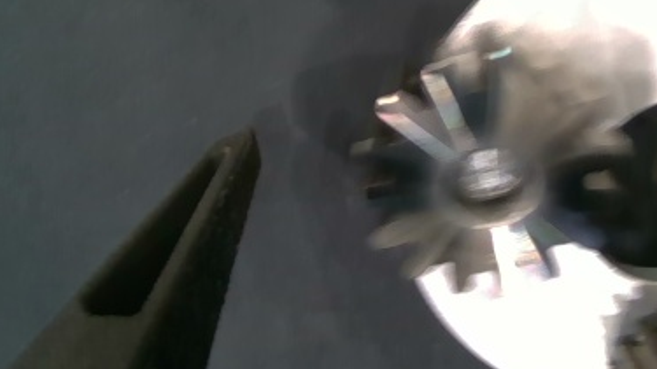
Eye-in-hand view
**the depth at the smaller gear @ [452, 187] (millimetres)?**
107 millimetres

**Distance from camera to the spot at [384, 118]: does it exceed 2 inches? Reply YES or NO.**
YES

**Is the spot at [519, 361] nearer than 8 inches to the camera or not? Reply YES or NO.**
YES

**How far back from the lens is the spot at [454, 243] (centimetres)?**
11.0 centimetres

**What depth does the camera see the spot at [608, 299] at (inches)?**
5.9 inches

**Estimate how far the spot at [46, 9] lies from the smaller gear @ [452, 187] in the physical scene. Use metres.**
0.106 metres

